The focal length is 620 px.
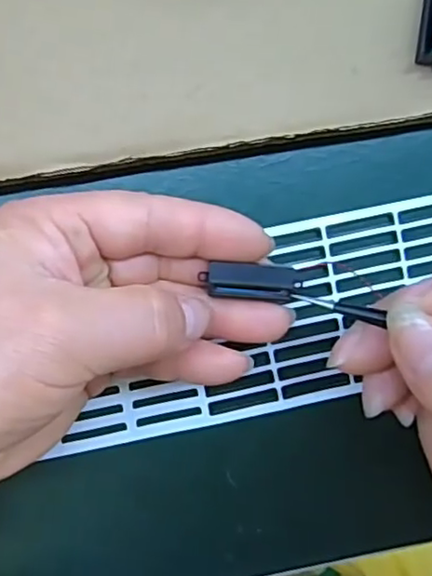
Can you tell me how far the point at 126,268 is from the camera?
20.0cm

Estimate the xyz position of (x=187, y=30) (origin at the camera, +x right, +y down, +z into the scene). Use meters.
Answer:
(-0.010, -0.088, 0.210)

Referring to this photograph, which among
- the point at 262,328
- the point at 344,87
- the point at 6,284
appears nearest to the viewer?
the point at 6,284

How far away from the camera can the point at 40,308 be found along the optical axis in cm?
15.5

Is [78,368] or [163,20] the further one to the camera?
[163,20]

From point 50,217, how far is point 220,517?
13.7cm

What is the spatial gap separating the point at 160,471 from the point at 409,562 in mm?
209

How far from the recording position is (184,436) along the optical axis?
23.6 cm

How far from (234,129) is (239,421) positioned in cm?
10.6

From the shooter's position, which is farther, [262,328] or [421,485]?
[421,485]

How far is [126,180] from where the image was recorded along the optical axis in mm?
225

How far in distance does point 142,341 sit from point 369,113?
120 mm

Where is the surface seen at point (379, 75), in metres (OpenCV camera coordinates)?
(0.056, -0.074, 0.224)

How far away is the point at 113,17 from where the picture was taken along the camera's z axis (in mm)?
203

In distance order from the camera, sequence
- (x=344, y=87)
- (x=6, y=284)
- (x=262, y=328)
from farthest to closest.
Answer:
(x=344, y=87) > (x=262, y=328) > (x=6, y=284)

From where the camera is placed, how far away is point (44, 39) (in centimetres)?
19.7

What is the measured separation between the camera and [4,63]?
19.5 cm

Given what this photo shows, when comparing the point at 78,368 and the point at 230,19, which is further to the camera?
the point at 230,19

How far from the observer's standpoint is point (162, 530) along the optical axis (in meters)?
0.24

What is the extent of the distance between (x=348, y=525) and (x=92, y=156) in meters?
0.16

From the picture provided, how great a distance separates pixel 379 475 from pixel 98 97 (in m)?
0.17

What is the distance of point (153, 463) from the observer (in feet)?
0.78

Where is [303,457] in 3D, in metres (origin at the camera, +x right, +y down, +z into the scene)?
(0.032, 0.063, 0.241)
